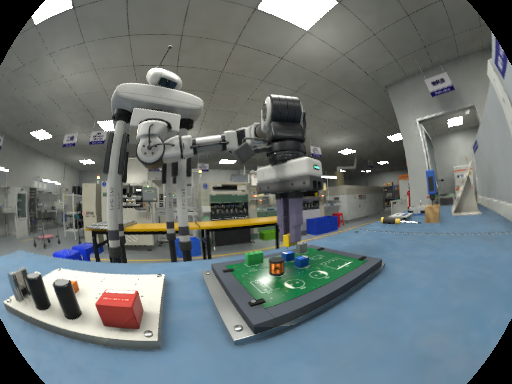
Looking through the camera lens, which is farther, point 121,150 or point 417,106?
point 417,106

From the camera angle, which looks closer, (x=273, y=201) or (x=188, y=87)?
(x=188, y=87)

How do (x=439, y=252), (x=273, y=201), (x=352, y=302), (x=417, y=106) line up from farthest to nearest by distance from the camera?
(x=273, y=201)
(x=417, y=106)
(x=439, y=252)
(x=352, y=302)

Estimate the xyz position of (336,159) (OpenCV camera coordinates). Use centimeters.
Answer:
(405.1, -163.6, 790.5)

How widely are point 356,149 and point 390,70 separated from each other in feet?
16.011

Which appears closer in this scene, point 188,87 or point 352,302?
point 352,302

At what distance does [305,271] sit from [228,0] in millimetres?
2167

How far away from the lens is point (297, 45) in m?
1.609

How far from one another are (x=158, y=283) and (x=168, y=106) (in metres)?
0.640

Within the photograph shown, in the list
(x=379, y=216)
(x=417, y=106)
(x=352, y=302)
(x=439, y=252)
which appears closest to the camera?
(x=352, y=302)

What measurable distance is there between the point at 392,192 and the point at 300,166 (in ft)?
41.004

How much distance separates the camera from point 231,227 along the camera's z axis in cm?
175.9

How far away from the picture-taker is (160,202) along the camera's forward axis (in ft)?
19.797

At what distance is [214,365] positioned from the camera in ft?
0.276

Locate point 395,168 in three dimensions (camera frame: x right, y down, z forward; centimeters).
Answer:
(1054.7, -177.7, 992.6)

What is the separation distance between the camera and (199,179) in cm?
905.9

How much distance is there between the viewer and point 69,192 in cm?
477.0

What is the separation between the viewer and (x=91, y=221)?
2.363 meters

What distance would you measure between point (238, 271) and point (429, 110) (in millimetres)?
3296

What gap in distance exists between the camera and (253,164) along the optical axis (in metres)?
8.727

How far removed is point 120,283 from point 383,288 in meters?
0.385

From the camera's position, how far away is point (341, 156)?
7303mm

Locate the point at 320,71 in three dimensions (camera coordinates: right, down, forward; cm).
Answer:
(100.7, -188.2, 209.5)
